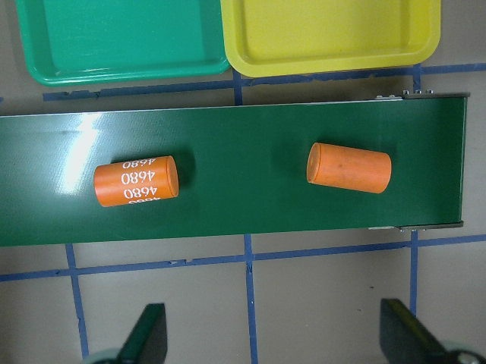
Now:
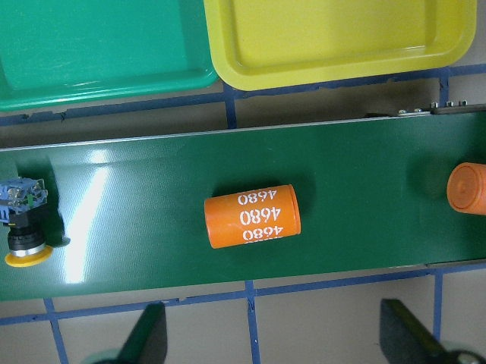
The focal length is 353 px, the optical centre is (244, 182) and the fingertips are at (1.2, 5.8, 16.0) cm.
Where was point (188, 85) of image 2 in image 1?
[203, 71]
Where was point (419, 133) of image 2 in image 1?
[391, 114]
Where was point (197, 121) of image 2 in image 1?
[208, 103]
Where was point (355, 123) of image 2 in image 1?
[332, 104]
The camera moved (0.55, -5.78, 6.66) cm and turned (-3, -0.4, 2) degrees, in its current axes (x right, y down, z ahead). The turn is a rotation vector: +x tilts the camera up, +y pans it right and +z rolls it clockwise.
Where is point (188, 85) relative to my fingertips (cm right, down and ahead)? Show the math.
In image 1: (203, 71)
Lens distortion: small
With the camera's turn undone = (203, 71) rotated by (3, 0.4, -2) degrees = (201, 52)
Shift in y = 52 − 85 = -33 px
Pixels from centre = 52 − 182 = -130 px
Depth = (focal length × move down − pixels from centre × move ahead) / shift = (353 × (-5.78) − (-130) × 6.66) / (-33) = (-2040.34 − (-865.8)) / (-33) = -1174.54 / (-33) = 35.6 cm
Right of the camera = (x − centre x) × depth / focal length = (188 − 244) × 35.6 / 353 = -5.6 cm
Down from the camera = (y − centre y) × depth / focal length = (85 − 182) × 35.6 / 353 = -9.8 cm
From the fingertips = (right, down, depth) − fingertips = (-5.6, -9.8, 35.6) − (1.2, 5.8, 16.0) = (-6.8, -15.6, 19.6) cm
Would closing now pinch that exact spot? no
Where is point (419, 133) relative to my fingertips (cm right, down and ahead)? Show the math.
In image 1: (391, 114)
Lens distortion: small
With the camera's turn undone = (391, 114) rotated by (3, 0.4, -2) degrees = (393, 89)
Shift in y = 89 − 133 = -44 px
Pixels from centre = 89 − 182 = -93 px
Depth = (focal length × move down − pixels from centre × move ahead) / shift = (353 × (-5.78) − (-93) × 6.66) / (-44) = (-2040.34 − (-619.38)) / (-44) = -1420.96 / (-44) = 32.3 cm
Right of the camera = (x − centre x) × depth / focal length = (419 − 244) × 32.3 / 353 = 16.0 cm
Down from the camera = (y − centre y) × depth / focal length = (133 − 182) × 32.3 / 353 = -4.5 cm
From the fingertips = (right, down, depth) − fingertips = (16.0, -4.5, 32.3) − (1.2, 5.8, 16.0) = (14.8, -10.3, 16.3) cm
Would closing now pinch that exact spot? no
